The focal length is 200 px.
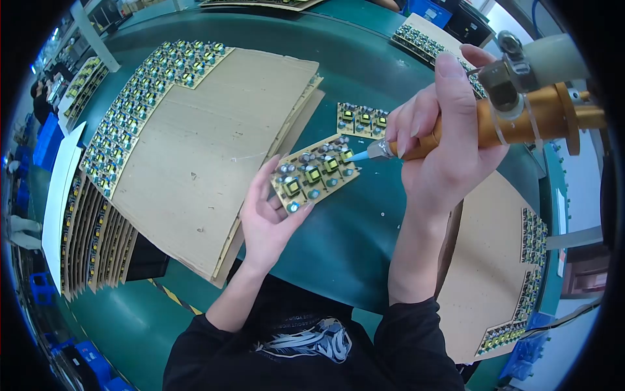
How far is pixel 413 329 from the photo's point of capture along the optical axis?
0.20 m

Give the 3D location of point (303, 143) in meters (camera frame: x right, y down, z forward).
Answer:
(-0.009, -0.105, 0.346)

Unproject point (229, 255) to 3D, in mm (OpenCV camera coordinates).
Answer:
(-129, 86, 302)

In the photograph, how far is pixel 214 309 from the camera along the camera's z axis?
274 mm

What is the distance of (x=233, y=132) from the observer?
29.1 centimetres

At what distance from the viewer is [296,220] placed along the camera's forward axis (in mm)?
244

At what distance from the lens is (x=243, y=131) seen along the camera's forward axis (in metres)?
0.29

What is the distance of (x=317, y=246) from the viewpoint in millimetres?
314

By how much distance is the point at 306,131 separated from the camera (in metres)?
0.35

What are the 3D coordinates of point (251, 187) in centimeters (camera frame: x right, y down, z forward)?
(-6.7, -1.8, 23.3)

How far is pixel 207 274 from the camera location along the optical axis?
252 millimetres

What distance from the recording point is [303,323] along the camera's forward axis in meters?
0.38
